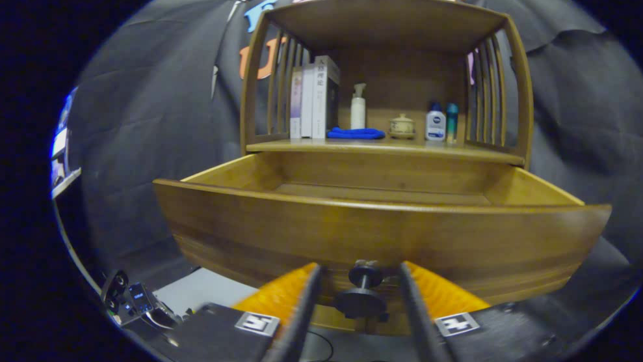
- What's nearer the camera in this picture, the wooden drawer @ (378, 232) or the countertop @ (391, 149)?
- The wooden drawer.
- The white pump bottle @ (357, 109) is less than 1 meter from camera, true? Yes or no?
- Yes.
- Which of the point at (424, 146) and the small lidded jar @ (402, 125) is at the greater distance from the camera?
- The small lidded jar @ (402, 125).
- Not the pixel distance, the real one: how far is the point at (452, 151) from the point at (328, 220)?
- Around 0.278 meters.
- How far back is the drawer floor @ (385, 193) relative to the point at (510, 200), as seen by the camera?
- Around 0.181 meters.
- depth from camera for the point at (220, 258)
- Around 0.188 meters.
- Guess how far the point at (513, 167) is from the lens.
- Around 0.245 meters.
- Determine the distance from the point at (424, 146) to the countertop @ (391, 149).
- Around 0.086 meters.
